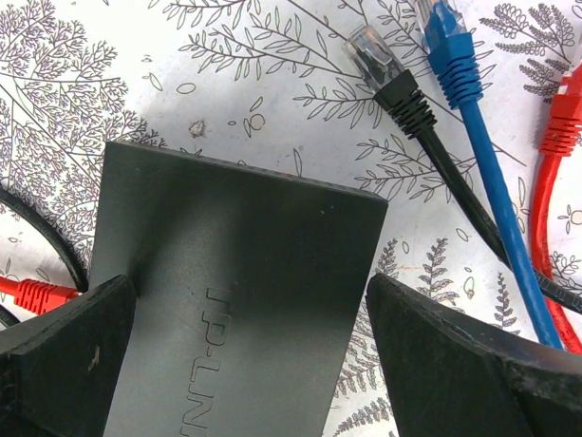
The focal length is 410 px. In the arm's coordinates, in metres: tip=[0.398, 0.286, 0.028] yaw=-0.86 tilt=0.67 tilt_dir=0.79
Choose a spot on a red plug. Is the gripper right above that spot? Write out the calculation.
Red plug: at (574, 99)
Where the gripper would land: (250, 282)
Gap right in the picture ≈ 0.112 m
Gap up in the picture ≈ 0.064 m
Picture right, in the arm's axes = (cos(yaw), sin(yaw)) = (cos(-0.86), sin(-0.86)) = (0.652, -0.758)
Picture up, in the arm's axes = (-sin(yaw), cos(yaw)) = (0.758, 0.652)
Move = gap right × picture right + gap up × picture up = 0.112 × (0.652, -0.758) + 0.064 × (0.758, 0.652) = (0.122, -0.043) m
Target = tip + move = (0.398, 0.286) + (0.122, -0.043) = (0.520, 0.243) m
Distance to move = √(0.122² + (-0.043)²) = 0.129 m
Lined up (within 0.02 m)? 0.129 ≥ 0.02, so no
